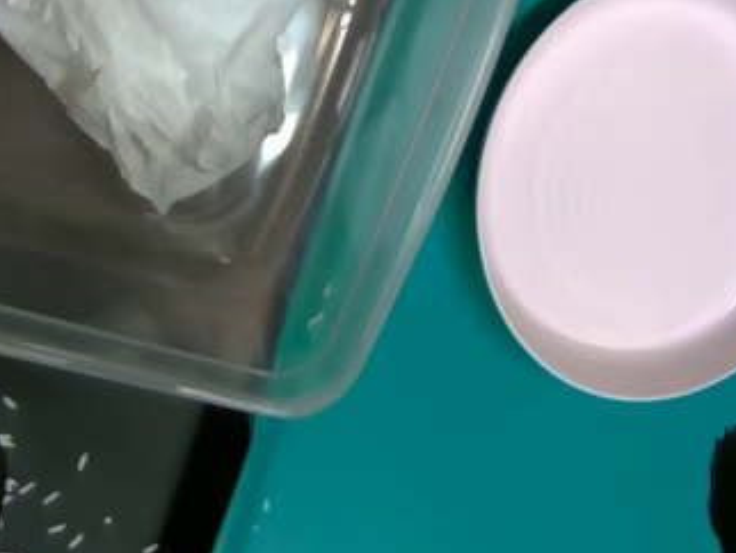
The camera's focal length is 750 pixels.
Question: Before grasping the large teal tray at (478, 485), does the gripper need to go left? Reply YES or NO.
Answer: NO

Question: Find the distance between the large teal tray at (478, 485) and the camera. In centimeters, please.
Answer: 33.4 cm

Question: For alignment with the large teal tray at (478, 485), how much vertical motion in the tool frame does the gripper need, in centimeters?
Answer: down 19.5 cm

